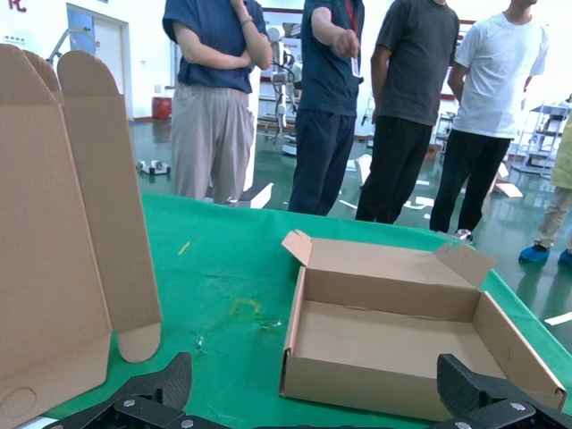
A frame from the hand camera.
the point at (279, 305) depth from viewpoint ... 0.480 m
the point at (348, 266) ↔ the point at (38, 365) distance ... 0.375 m
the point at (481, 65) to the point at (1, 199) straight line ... 2.252 m
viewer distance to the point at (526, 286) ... 2.016 m
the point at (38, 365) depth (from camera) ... 0.328 m
